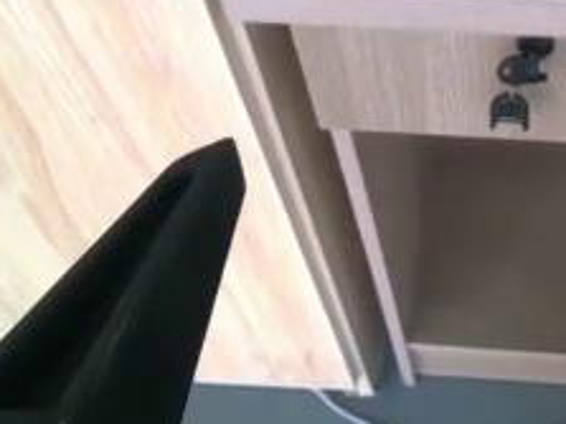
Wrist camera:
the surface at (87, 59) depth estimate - 54.9 centimetres
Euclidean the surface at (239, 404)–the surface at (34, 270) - 35.8 centimetres
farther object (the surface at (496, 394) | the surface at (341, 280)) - The surface at (496, 394)
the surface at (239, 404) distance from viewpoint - 108.0 centimetres
